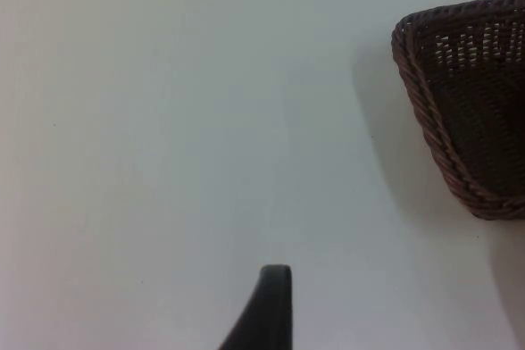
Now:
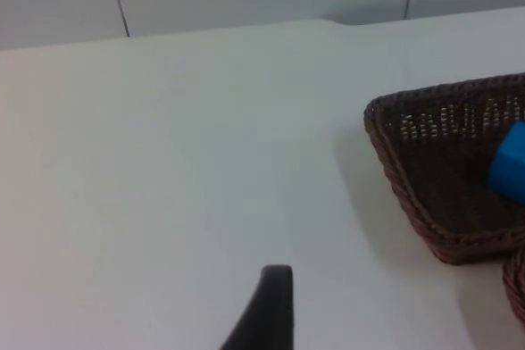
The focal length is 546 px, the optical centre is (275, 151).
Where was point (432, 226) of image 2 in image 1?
[471, 185]
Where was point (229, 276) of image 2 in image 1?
[230, 228]
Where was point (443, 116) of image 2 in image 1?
[486, 37]
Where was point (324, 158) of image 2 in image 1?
[341, 85]
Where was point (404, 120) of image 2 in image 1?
[440, 42]
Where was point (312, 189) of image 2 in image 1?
[326, 124]
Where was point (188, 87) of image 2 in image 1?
out of view
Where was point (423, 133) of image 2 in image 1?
[461, 57]
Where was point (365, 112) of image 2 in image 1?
[394, 33]
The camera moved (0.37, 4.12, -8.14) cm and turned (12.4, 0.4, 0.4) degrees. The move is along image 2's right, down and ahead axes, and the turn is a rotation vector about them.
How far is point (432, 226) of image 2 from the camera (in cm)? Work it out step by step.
Match in image 1: (471, 185)
Lens distortion: small
Corrected for the turn = (471, 185) rotated by (-12.4, -0.4, -0.4) degrees = (475, 306)
Shift in y = 306 - 226 = 80 px
Pixels from centre = 306 - 151 = 155 px
Depth = (focal length × move down - pixels from centre × move ahead) / shift = (546 × 4.12 - 155 × (-8.14)) / 80 = (2249.52 - (-1261.7)) / 80 = 3511.22 / 80 = 43.9 cm
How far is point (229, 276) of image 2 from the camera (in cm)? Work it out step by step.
Match in image 1: (230, 228)
Lens distortion: small
Corrected for the turn = (230, 228) rotated by (-12.4, -0.4, -0.4) degrees = (224, 355)
Shift in y = 355 - 276 = 79 px
Pixels from centre = 355 - 151 = 204 px
Depth = (focal length × move down - pixels from centre × move ahead) / shift = (546 × 4.12 - 204 × (-8.14)) / 79 = (2249.52 - (-1660.56)) / 79 = 3910.08 / 79 = 49.5 cm
